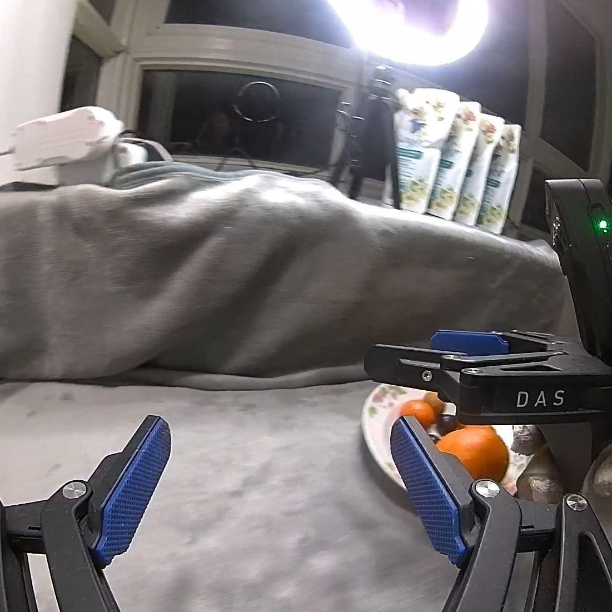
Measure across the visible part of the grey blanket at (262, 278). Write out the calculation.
True size ≈ 21.8 cm
Edge pixels: (260, 378), (265, 171)
Apparent size = √((265 - 260)² + (378 - 171)²) = 207 px
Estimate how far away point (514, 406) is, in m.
0.098
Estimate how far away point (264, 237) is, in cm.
29.8
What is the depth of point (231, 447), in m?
0.284
